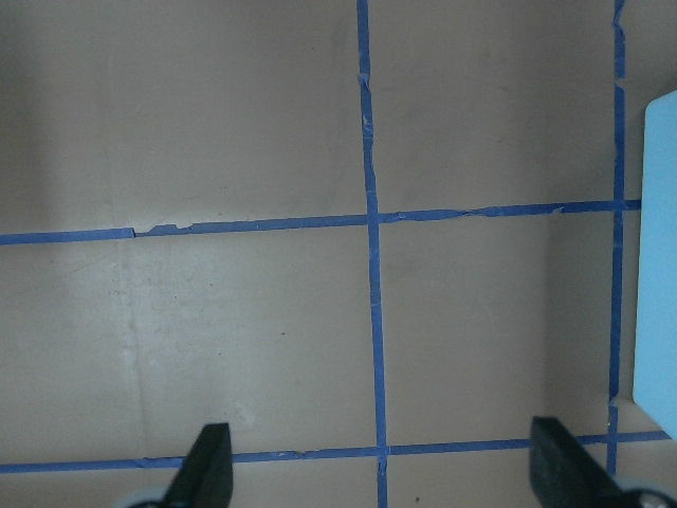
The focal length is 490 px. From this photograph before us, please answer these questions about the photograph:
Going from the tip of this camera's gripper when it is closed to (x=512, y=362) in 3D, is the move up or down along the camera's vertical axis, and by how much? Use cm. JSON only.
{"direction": "down", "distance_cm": 5.1}

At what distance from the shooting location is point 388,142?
463 millimetres

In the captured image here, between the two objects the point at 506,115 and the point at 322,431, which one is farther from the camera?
the point at 322,431

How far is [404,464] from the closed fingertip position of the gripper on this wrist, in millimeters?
395

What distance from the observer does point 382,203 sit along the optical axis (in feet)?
1.552

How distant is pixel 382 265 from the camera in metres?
0.482

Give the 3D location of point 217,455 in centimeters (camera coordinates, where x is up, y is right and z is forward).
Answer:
(-5.4, -3.3, 13.1)

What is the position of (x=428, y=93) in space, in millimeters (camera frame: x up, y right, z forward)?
(151, 83, 456)

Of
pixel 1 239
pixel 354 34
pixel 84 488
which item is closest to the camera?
pixel 354 34

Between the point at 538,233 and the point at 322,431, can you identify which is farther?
the point at 322,431

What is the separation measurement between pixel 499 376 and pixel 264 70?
37.7 cm

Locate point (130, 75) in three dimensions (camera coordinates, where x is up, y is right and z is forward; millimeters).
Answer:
(166, -193, 452)

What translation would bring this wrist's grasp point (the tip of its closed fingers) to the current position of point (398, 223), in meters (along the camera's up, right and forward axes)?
(0.089, 0.045, 0.316)

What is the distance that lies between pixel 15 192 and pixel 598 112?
55.9cm

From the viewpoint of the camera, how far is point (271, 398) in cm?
50.4

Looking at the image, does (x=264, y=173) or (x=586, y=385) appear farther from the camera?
(x=586, y=385)

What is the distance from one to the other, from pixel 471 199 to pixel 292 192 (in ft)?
0.564

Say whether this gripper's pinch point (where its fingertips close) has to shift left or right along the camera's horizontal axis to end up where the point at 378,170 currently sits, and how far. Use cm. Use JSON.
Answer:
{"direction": "right", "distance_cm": 2.4}

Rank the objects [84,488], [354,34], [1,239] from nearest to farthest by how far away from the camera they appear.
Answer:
[354,34]
[1,239]
[84,488]

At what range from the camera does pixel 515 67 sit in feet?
1.485

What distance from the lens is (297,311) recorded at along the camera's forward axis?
490 mm

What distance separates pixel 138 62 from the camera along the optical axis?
0.450 metres

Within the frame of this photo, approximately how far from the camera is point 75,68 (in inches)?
17.75

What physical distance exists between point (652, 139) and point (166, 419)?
1.789 ft

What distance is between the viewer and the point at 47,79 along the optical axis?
1.484ft

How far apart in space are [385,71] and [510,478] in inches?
17.08

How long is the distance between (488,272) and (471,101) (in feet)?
0.540
